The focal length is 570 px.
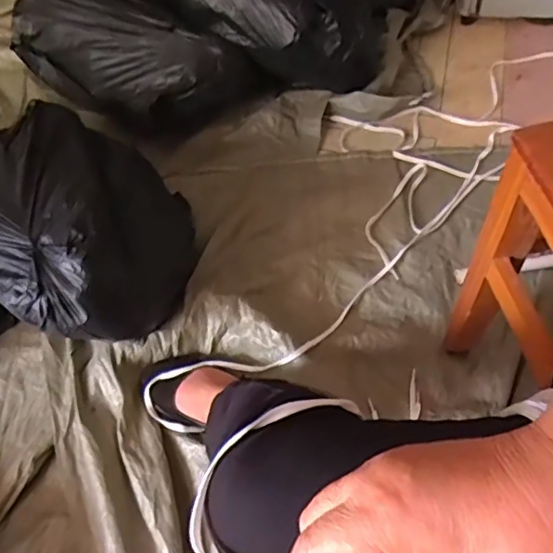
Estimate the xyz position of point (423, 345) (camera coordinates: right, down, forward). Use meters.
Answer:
(0.223, 0.105, 0.870)

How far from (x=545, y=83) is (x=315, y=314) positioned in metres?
0.777

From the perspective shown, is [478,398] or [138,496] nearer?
[138,496]

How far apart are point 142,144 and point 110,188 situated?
343 millimetres

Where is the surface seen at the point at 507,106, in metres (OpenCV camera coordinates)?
(0.495, -0.366, 1.223)

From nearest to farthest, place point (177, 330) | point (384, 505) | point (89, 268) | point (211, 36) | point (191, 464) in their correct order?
point (384, 505)
point (89, 268)
point (191, 464)
point (177, 330)
point (211, 36)

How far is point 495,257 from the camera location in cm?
65.4

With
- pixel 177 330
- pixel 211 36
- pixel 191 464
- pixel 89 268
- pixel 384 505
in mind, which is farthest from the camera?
pixel 211 36

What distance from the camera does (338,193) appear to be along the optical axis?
42.09 inches

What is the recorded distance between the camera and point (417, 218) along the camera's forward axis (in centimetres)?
106.4

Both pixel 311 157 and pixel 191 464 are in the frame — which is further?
pixel 311 157

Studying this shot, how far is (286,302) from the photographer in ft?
3.066

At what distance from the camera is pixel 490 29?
1310 millimetres

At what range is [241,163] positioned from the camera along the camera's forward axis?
1129mm

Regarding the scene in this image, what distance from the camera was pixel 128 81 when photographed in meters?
1.078

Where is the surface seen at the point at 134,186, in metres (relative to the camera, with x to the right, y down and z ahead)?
(-0.220, -0.139, 0.881)

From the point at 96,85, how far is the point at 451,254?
74.2 cm

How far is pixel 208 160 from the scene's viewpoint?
3.724 ft

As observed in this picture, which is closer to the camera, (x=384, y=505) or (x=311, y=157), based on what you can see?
(x=384, y=505)

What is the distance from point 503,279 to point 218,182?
0.614 meters

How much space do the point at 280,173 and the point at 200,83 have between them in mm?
220

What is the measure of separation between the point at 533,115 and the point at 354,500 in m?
1.185

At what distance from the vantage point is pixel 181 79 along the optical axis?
1.025 meters
